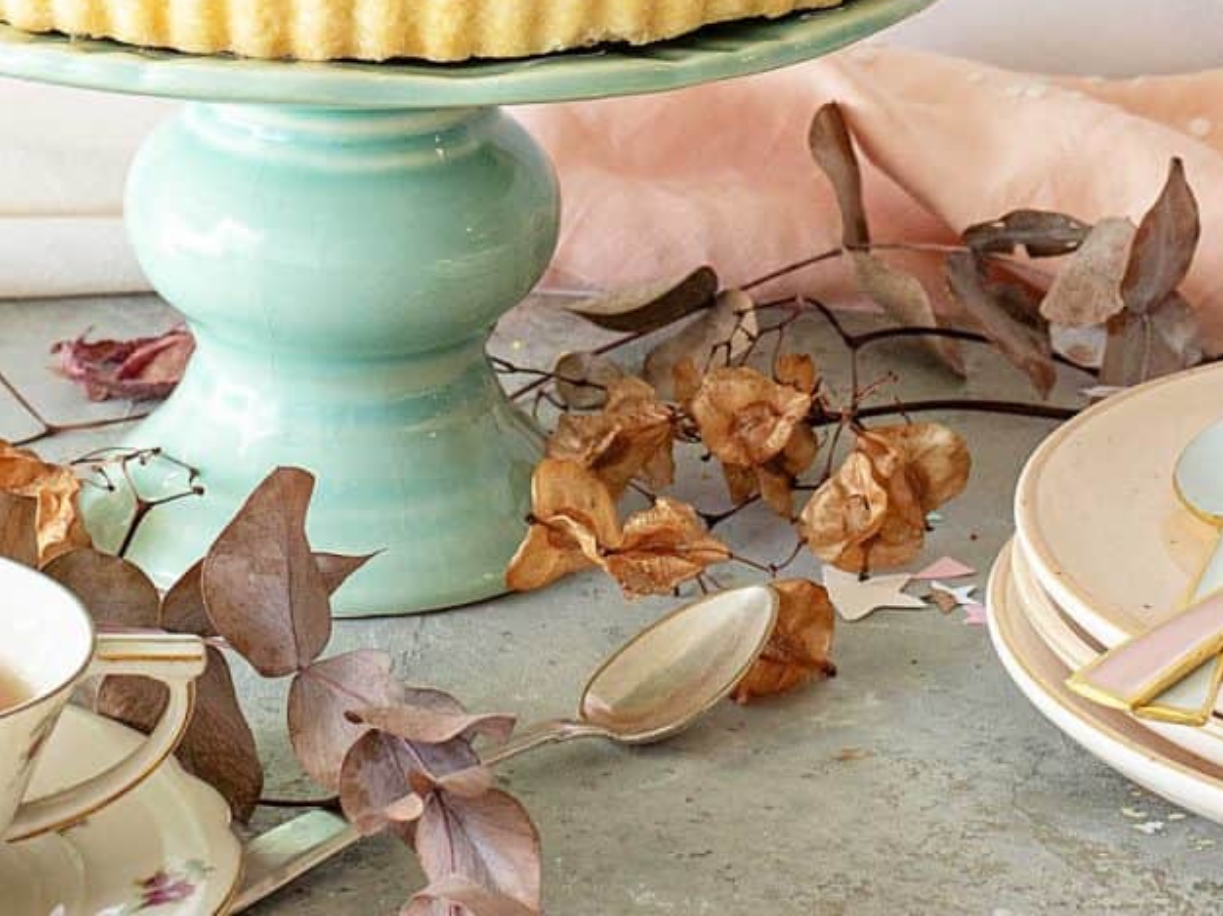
Input: Compute the depth of the silver spoon at column 606, row 709 in camera coordinates. Report lengths in inches.
Output: 32.4
Input: What's the camera's distance to the pink spoon handle at column 1208, row 625? Report lengths in inches.
Output: 29.8
Input: Quick one: the dried leaf at column 268, row 579 nearer the lens than the spot at column 702, row 186?
Output: yes
Input: Please tell me the depth of the cake stand base at column 342, row 334 as seen from the camera. Report lengths in inches.
Output: 35.1
Input: Which of the spot at column 971, row 526 or the spot at column 928, row 227 is the shorter distance from the camera?
Output: spot at column 971, row 526
Input: Could you estimate how far the spot at column 432, row 389 is from the camera? Report lengths in inches.
Output: 36.2
Input: Taking depth into account, what's the distance between the cake stand base at column 342, row 334 and the pink spoon handle at column 1208, row 625? Report lengths in inches.
Output: 9.0
